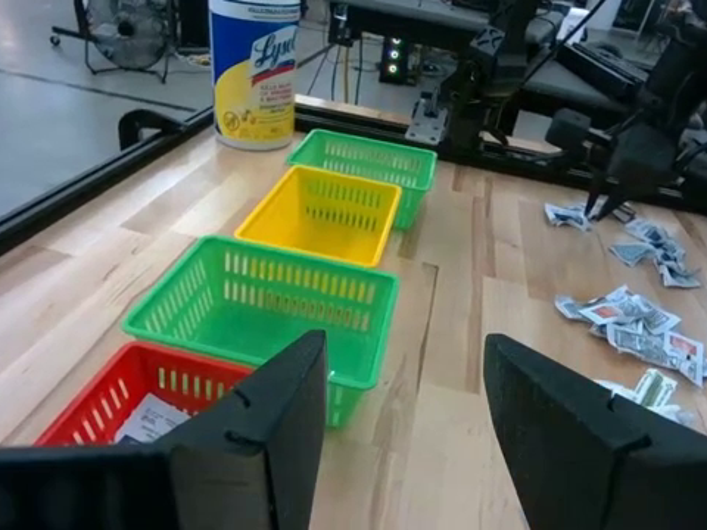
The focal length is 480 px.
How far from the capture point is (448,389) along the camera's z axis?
0.34m

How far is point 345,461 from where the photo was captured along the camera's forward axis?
285 millimetres

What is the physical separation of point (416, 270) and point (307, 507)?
1.255 ft

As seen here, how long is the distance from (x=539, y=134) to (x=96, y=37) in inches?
149.94

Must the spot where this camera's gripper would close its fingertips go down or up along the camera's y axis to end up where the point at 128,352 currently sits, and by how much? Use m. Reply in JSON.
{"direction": "down", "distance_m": 0.028}

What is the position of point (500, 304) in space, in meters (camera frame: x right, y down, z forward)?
(0.134, 0.036, 0.431)

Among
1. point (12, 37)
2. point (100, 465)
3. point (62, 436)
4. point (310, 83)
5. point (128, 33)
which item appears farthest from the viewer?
point (12, 37)

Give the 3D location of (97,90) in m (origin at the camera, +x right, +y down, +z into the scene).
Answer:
(-1.773, -1.212, 3.352)

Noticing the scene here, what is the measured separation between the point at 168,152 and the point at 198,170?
62 millimetres

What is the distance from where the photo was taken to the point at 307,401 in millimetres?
81

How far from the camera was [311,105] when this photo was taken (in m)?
0.78

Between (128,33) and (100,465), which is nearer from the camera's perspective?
(100,465)

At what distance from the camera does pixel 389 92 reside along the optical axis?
3.64m

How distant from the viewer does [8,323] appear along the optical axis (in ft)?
1.13

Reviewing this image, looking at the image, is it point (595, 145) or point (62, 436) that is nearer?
point (62, 436)

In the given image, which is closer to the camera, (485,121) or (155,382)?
(155,382)

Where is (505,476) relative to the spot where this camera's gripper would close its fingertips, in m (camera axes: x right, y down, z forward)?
(0.080, 0.110, 0.178)

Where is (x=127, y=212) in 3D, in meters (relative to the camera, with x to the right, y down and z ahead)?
(-0.227, -0.052, 0.485)

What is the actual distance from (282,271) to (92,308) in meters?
0.15

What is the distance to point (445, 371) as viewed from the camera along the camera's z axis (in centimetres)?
35.5

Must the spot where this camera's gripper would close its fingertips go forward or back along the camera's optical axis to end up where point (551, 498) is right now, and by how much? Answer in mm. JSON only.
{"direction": "back", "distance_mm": 34}

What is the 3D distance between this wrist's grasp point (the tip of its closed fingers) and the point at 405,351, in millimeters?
265

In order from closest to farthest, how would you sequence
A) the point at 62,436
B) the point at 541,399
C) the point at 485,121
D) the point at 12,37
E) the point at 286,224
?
the point at 541,399
the point at 62,436
the point at 286,224
the point at 485,121
the point at 12,37

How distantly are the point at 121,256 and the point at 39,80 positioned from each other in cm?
376.9

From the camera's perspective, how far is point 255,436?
61 mm

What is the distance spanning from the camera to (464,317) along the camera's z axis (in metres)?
0.41
